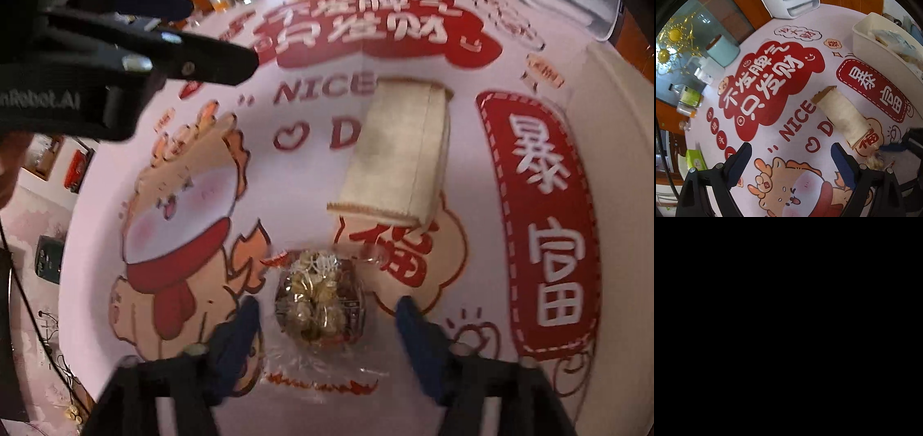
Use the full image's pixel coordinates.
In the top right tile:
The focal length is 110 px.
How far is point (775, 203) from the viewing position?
0.170m

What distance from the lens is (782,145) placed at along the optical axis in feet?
0.699

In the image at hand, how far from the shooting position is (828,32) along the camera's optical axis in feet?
0.943

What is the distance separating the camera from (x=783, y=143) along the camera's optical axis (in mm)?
214

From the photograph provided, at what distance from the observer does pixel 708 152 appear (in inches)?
10.95

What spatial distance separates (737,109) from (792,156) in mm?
203

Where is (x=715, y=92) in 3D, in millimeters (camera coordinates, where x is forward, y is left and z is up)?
(364, 306, 72)

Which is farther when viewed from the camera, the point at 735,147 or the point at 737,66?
the point at 737,66

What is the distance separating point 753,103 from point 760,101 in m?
0.021

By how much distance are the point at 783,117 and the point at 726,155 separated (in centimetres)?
20.6

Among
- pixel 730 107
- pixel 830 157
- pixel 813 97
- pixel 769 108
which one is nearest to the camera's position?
pixel 830 157

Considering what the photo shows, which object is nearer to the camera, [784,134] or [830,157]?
[830,157]

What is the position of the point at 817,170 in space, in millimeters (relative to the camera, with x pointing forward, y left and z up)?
(176, -53, -118)

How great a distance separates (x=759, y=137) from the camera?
235mm

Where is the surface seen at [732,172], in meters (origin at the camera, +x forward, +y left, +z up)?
(0.065, 0.046, -0.050)

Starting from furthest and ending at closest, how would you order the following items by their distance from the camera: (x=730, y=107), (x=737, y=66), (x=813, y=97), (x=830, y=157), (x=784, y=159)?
(x=737, y=66) > (x=730, y=107) > (x=813, y=97) > (x=784, y=159) > (x=830, y=157)

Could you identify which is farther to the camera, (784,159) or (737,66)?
(737,66)

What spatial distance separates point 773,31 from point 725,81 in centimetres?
29.0

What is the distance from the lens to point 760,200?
7.12 inches

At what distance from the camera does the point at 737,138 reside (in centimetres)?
25.5

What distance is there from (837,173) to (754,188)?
192 mm

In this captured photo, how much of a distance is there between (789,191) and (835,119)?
175mm

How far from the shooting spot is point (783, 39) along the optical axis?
1.089 feet
